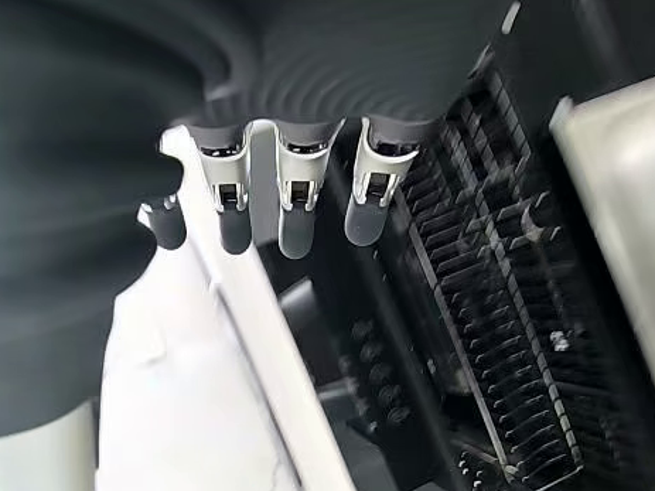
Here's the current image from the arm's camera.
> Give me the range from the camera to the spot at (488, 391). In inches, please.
That's 20.3 in.
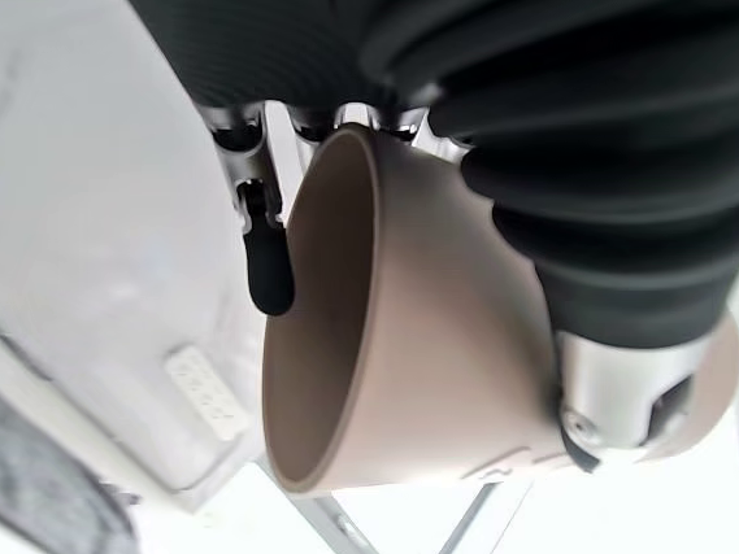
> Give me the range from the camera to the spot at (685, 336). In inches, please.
That's 2.5 in.
